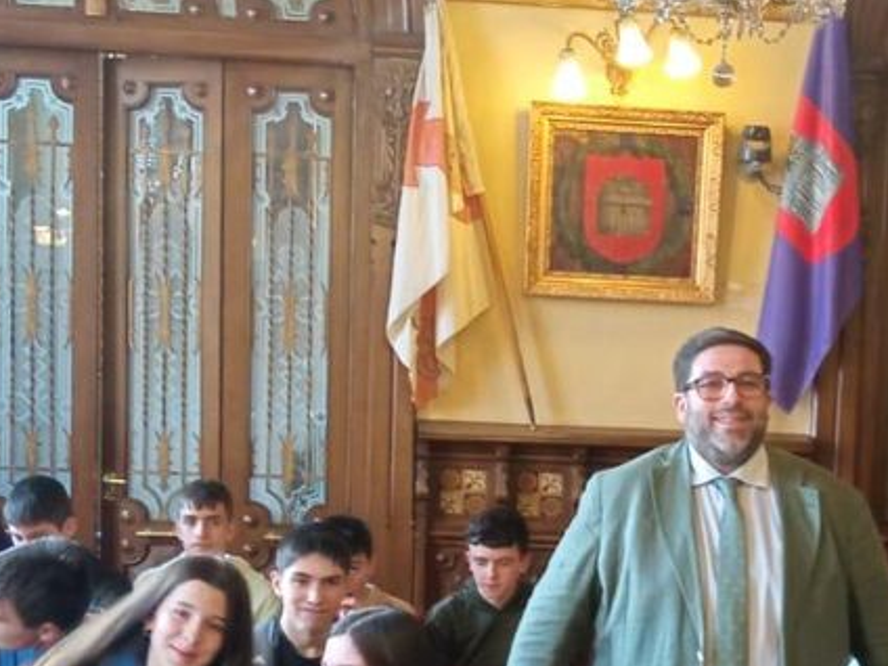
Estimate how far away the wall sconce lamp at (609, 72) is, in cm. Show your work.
Edges: (555, 63), (646, 63)
Physical size ≈ 33.3 cm
Apparent size = 646 - 555 = 91 px
Focal length ≈ 1840 px
Depth = focal length * physical size / apparent size = 1840 * 33.3 / 91 = 673.3 cm
